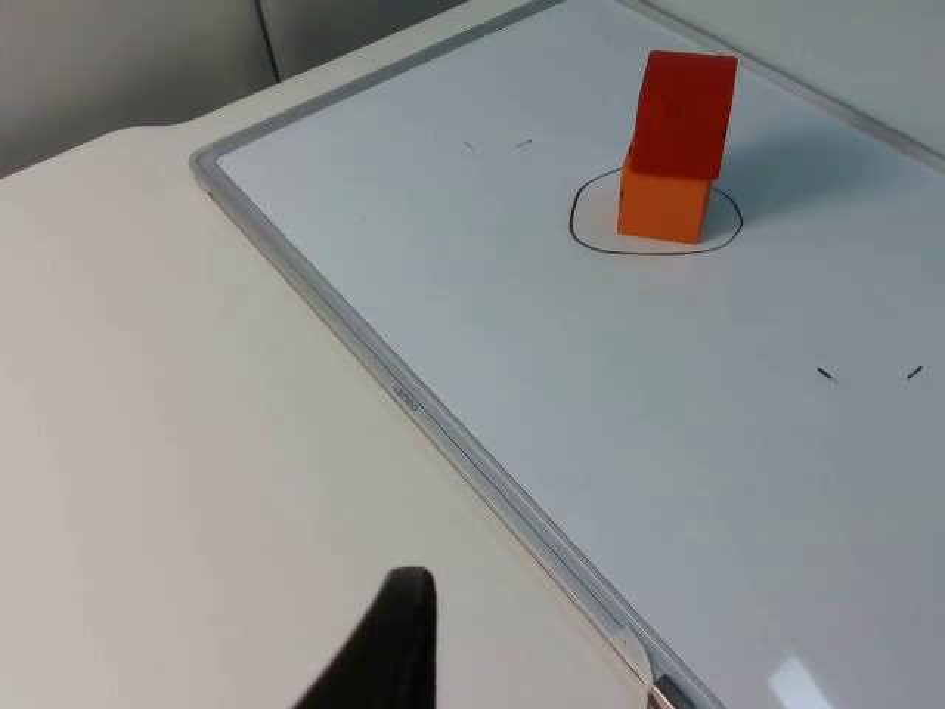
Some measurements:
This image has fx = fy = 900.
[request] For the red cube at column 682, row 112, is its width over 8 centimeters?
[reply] Nope.
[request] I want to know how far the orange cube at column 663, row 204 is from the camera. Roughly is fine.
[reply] 54 centimeters.
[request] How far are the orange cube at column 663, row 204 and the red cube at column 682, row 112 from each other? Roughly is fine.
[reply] 6 centimeters.
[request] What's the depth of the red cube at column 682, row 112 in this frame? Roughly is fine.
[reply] 50 centimeters.
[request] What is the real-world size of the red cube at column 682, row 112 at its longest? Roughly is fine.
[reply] 7 centimeters.
